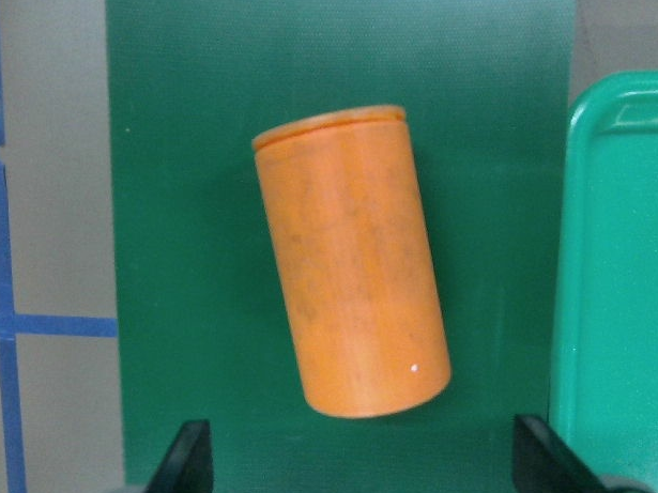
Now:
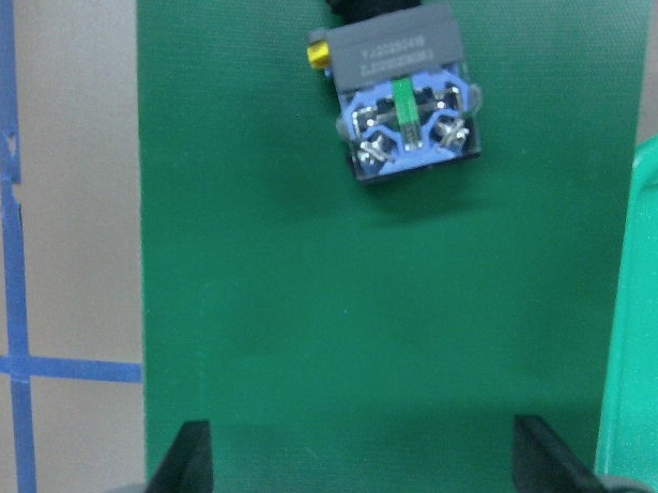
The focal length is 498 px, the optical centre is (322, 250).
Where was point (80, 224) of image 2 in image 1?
[62, 182]
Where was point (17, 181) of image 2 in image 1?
[1, 143]
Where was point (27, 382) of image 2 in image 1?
[13, 339]
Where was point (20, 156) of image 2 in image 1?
[4, 119]
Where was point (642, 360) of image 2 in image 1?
[604, 303]
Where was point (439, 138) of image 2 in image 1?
moved
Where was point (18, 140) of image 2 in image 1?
[2, 104]
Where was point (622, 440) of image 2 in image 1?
[588, 382]
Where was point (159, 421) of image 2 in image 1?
[134, 350]
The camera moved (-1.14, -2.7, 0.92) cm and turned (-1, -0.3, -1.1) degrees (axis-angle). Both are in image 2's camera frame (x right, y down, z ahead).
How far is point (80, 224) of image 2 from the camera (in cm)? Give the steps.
Same point in image 1: (62, 182)
Lens distortion: small
Without the rotation = (62, 182) rotated by (1, 0.3, 1.1) degrees = (66, 168)
Shift in y = 168 − 224 = -56 px
Pixels from centre = 168 − 250 = -82 px
Depth = (focal length × move down − pixels from centre × move ahead) ÷ shift = (498 × (-2.7) − (-82) × 0.92) ÷ (-56) = (-1344.6 − (-75.44)) ÷ (-56) = -1269.16 ÷ (-56) = 22.7 cm
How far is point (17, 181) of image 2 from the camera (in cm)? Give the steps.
Same point in image 1: (1, 143)
Lens distortion: small
Without the rotation = (1, 143) rotated by (1, 0.3, 1.1) degrees = (6, 128)
Shift in y = 128 − 181 = -53 px
Pixels from centre = 128 − 250 = -122 px
Depth = (focal length × move down − pixels from centre × move ahead) ÷ shift = (498 × (-2.7) − (-122) × 0.92) ÷ (-53) = (-1344.6 − (-112.24)) ÷ (-53) = -1232.36 ÷ (-53) = 23.3 cm
